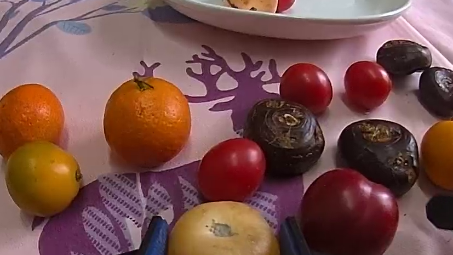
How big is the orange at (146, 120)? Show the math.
True span ≈ 4.3 cm
Edge pixels: (118, 155), (175, 86)
Apparent span = √((175 − 118)² + (155 − 86)²) = 89 px
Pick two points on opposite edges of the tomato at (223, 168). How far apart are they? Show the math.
True span ≈ 2.8 cm
Edge pixels: (198, 168), (264, 170)
Apparent span = √((264 − 198)² + (170 − 168)²) = 66 px
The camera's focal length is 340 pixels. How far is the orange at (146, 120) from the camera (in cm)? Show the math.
Depth = focal length × true span / apparent span = 340 × 4.3 / 89 = 16.4 cm
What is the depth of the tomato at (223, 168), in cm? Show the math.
Depth = focal length × true span / apparent span = 340 × 2.8 / 66 = 14.4 cm
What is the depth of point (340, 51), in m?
0.241
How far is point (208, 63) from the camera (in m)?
0.230
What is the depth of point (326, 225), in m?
0.117
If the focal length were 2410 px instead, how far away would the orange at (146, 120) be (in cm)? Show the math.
Depth = focal length × true span / apparent span = 2410 × 4.3 / 89 = 116.4 cm
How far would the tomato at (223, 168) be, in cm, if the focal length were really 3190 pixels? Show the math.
Depth = focal length × true span / apparent span = 3190 × 2.8 / 66 = 135.3 cm
